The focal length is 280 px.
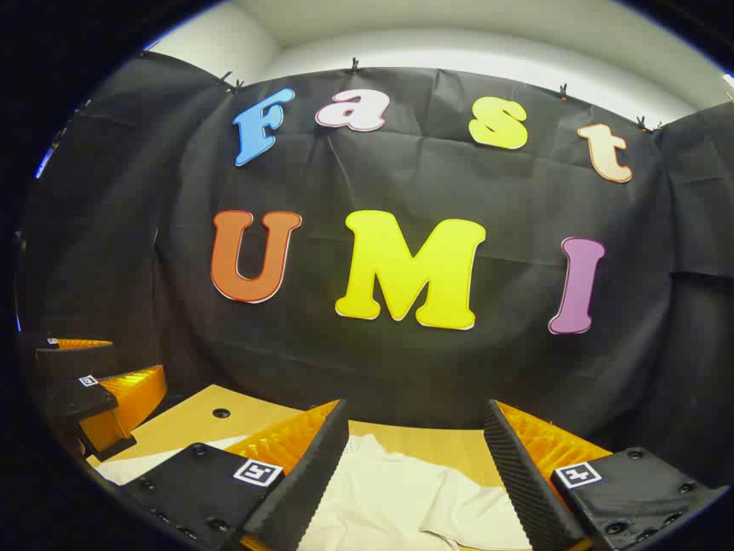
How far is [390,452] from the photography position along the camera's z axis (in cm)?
53.3

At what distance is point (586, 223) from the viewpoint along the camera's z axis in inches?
23.55

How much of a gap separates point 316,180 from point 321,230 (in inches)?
7.16

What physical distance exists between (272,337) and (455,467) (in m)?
0.654

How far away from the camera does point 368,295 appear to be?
737 mm

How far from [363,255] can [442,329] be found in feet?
1.006

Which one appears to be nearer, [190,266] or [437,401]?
[437,401]

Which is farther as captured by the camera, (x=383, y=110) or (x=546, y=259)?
(x=383, y=110)

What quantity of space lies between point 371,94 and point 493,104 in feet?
1.357

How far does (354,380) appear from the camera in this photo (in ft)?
2.496

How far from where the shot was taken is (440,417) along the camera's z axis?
2.354 ft

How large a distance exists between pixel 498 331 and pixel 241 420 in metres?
0.766

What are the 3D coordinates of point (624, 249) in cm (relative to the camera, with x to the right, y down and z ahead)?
(76.1, -10.9, 55.8)

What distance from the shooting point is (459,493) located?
36.5 centimetres

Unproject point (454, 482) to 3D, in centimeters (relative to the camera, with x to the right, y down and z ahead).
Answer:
(15.8, 49.1, 40.3)

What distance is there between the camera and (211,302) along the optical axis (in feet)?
2.770

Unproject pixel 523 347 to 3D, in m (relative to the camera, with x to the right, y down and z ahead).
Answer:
(0.427, 0.224, 0.648)

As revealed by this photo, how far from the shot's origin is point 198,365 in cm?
88.3

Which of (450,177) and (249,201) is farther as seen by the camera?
(249,201)

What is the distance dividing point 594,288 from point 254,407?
42.46 inches

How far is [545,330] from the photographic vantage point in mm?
631
